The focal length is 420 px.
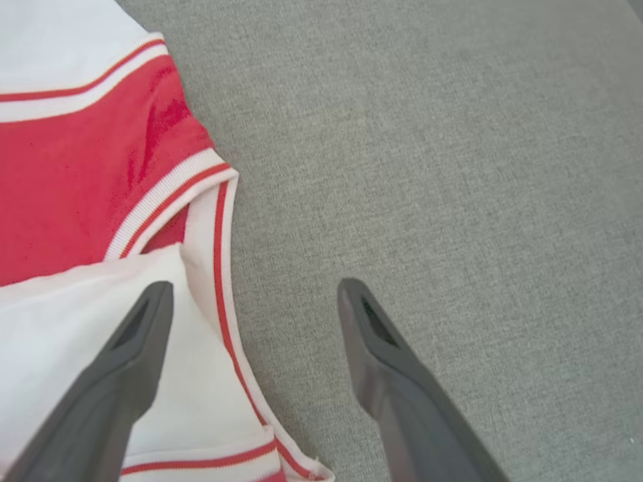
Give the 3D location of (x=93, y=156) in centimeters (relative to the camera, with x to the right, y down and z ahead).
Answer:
(-10.6, -4.0, 18.5)

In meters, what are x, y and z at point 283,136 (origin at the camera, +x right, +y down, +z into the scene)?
(-0.019, -0.050, 0.205)

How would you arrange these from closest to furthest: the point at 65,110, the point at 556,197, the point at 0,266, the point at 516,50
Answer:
the point at 0,266 < the point at 65,110 < the point at 556,197 < the point at 516,50

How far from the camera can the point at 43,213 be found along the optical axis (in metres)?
0.177

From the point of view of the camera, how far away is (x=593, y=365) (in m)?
0.196

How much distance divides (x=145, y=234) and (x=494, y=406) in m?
0.169

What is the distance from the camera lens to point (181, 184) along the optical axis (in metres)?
0.177

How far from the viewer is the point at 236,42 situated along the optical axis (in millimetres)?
221

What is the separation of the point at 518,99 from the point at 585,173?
0.161ft

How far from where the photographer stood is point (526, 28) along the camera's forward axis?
24.8 cm

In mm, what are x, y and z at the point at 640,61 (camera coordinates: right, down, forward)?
(175, -98, 254)

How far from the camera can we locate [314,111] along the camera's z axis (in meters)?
0.211

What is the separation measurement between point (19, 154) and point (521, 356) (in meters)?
0.251

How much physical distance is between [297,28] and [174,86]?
0.078 m

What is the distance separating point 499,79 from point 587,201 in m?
0.076

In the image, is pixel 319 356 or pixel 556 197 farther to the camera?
pixel 556 197

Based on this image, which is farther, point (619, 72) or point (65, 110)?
point (619, 72)

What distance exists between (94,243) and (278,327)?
3.53 inches

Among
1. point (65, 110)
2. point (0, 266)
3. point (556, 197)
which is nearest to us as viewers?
point (0, 266)

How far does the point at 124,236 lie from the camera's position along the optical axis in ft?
0.560

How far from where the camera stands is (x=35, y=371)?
14.1 centimetres

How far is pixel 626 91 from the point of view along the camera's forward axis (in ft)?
0.803
